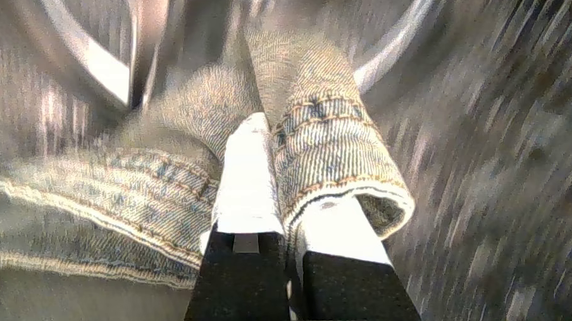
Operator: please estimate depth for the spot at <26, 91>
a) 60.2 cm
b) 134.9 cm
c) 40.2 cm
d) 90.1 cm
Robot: c
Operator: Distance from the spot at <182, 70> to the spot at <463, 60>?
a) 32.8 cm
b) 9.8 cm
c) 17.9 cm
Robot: a
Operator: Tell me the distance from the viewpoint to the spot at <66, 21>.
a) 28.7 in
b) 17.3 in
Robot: b
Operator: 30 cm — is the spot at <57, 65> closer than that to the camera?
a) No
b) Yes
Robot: a
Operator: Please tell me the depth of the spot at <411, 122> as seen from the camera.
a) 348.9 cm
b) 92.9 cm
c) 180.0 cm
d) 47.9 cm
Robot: d
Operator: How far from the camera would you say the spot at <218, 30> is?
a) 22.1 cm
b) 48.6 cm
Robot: b
